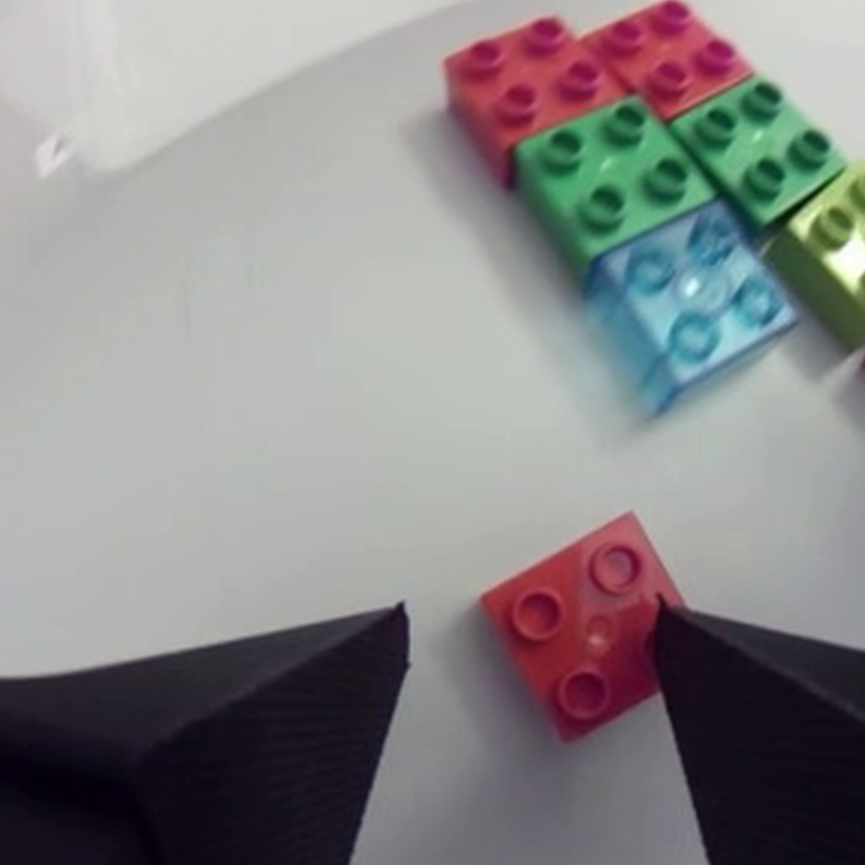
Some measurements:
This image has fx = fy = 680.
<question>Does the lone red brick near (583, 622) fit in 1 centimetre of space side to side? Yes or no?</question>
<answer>no</answer>
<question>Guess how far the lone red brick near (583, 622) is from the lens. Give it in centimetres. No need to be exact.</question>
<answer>12 centimetres</answer>
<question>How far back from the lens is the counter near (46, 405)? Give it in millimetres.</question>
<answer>143 millimetres</answer>
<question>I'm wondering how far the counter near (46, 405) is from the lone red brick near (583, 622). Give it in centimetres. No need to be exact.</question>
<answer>14 centimetres</answer>
